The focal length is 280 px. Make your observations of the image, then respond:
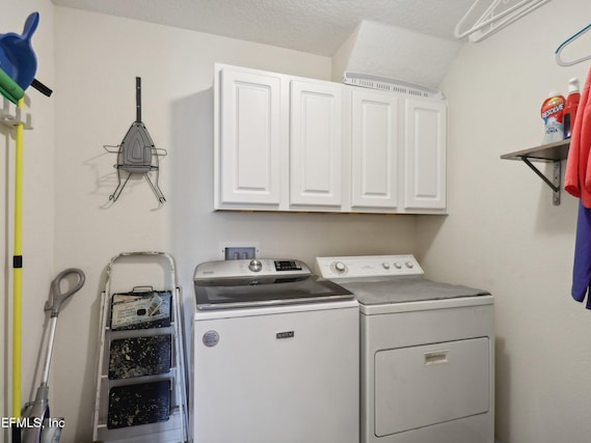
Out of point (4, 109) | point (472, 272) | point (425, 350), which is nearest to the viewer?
point (4, 109)

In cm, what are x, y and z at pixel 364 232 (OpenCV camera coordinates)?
(52, 9, 215)

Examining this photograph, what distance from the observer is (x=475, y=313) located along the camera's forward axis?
149cm

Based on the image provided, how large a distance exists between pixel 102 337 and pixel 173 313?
14.7 inches

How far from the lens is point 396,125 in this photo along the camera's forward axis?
1.83 meters

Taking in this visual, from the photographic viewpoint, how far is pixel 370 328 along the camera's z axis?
1299 millimetres

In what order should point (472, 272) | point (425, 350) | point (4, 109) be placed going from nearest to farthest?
point (4, 109)
point (425, 350)
point (472, 272)

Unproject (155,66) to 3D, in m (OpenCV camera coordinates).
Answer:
(-0.88, -0.97, 1.69)

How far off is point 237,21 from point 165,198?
1.18m

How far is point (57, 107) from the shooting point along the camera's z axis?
151 centimetres

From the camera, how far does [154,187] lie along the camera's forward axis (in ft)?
5.48

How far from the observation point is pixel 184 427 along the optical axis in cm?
152

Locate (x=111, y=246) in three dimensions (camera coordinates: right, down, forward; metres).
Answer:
(-1.11, 0.15, 1.60)

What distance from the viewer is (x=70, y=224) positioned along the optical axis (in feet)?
5.02

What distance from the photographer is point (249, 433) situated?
3.73 feet

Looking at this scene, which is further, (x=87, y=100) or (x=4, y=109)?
(x=87, y=100)

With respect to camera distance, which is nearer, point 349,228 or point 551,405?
point 551,405

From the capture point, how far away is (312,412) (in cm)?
124

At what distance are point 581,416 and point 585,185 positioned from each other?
3.66 ft

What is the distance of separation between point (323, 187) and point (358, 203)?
10.4 inches

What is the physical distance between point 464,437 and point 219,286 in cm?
147

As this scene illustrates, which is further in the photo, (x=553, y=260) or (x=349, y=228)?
(x=349, y=228)

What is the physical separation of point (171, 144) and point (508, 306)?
2.20 metres
